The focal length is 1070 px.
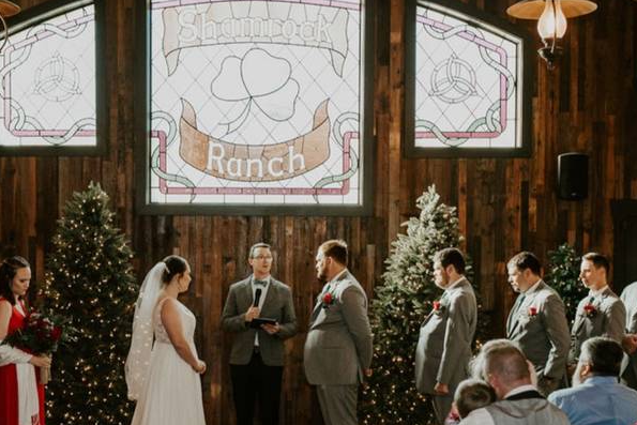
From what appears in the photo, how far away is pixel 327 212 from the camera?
9468mm

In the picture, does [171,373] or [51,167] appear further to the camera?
[51,167]

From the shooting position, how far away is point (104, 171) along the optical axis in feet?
30.9

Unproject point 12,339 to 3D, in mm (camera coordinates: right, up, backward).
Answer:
(-2026, -843, -6972)

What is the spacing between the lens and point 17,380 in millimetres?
6962

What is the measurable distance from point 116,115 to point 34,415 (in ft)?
10.7

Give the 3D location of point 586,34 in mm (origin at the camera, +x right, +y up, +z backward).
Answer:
(2370, 1577, -9695)

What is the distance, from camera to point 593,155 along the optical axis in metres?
9.65

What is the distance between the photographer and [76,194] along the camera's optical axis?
842 cm

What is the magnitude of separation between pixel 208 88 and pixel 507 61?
2701 millimetres

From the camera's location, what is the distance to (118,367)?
26.5 ft

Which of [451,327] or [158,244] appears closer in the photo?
[451,327]

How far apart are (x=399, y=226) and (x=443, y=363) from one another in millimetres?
2186

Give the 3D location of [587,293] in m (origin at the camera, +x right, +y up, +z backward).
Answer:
(2.20, -0.67, -8.91)

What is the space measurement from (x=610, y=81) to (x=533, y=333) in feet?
10.3

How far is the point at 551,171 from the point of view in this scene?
9.60 meters

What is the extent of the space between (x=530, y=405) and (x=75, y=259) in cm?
487

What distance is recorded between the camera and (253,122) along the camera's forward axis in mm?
9574

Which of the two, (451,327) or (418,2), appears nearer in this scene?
(451,327)

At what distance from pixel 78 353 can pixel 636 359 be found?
4.17 metres

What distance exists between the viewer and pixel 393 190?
9530mm
